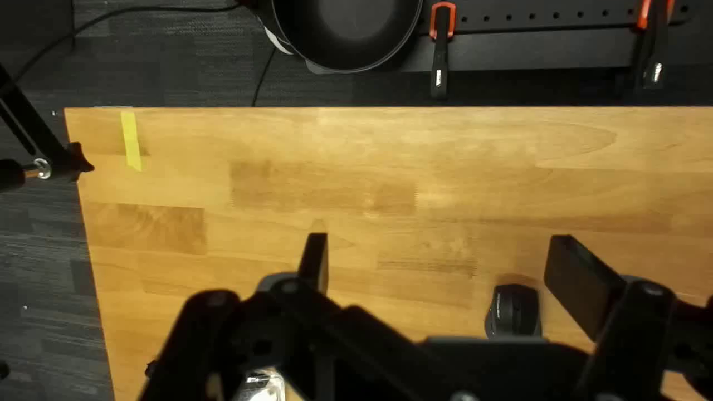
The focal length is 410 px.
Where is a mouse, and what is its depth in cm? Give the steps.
Location: (514, 309)
Opposite edges: (488, 310), (539, 310)
Size in the image = 539 - 488 = 51 px
True size ≈ 6.2 cm
Distance = focal length × true size / size in the image = 410 × 6.2 / 51 = 49.8 cm
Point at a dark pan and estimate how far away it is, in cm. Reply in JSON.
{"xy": [348, 33], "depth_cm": 53.0}
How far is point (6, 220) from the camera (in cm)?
189.7
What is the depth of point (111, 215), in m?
0.68
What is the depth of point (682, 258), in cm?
48.3
